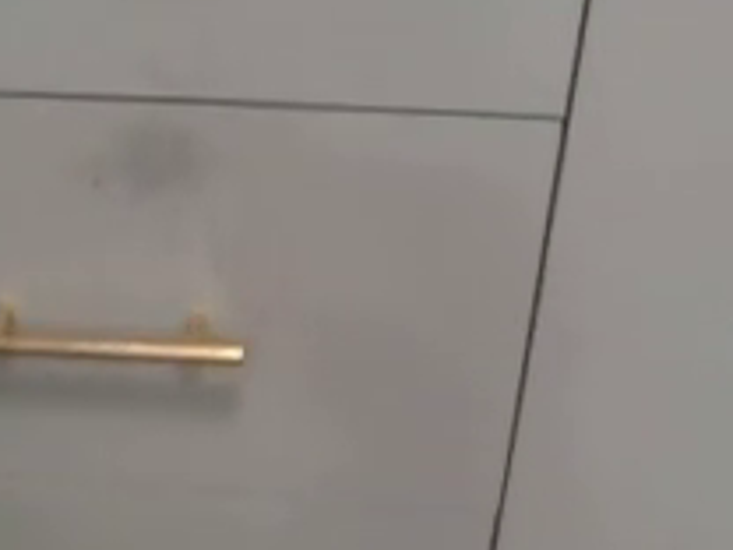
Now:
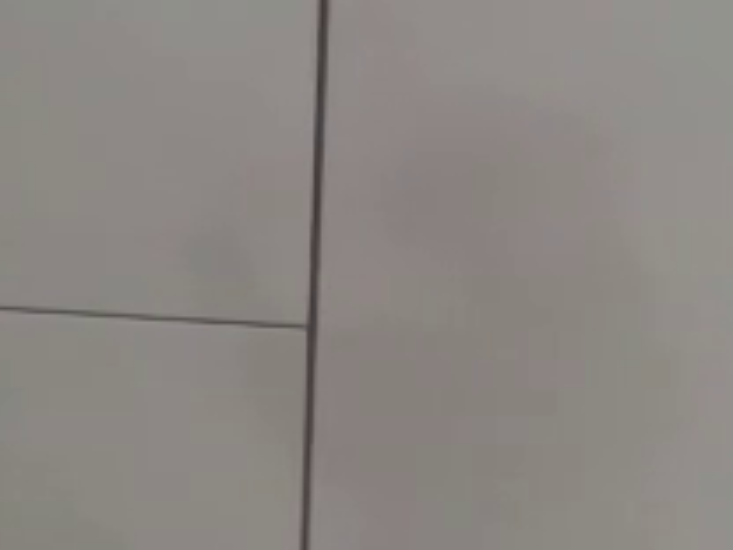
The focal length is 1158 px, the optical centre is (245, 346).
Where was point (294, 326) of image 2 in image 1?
[552, 119]
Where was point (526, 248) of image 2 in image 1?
[718, 45]
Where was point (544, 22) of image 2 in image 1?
out of view
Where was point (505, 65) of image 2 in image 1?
out of view
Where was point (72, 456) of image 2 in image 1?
[359, 231]
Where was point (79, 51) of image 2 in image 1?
out of view
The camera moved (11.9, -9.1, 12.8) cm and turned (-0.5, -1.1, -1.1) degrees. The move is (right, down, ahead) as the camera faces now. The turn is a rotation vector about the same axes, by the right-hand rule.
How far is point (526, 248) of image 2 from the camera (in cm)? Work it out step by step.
Match in image 1: (718, 45)
Lens distortion: small
Without the rotation = (718, 45) rotated by (0.5, 1.1, 1.1) degrees = (751, 41)
Shift in x = 751 - 526 = 225 px
Pixels from centre = 751 - 245 = 506 px
Depth = (focal length · move right - pixels from centre · move ahead) / shift = (1158 · 11.9 - 506 · 12.8) / 225 = (13780.2 - 6476.8) / 225 = 7303.4 / 225 = 32.5 cm
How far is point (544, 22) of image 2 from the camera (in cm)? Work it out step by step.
Match in image 1: out of view, so can't triangulate
Depth ≈ 27.6 cm
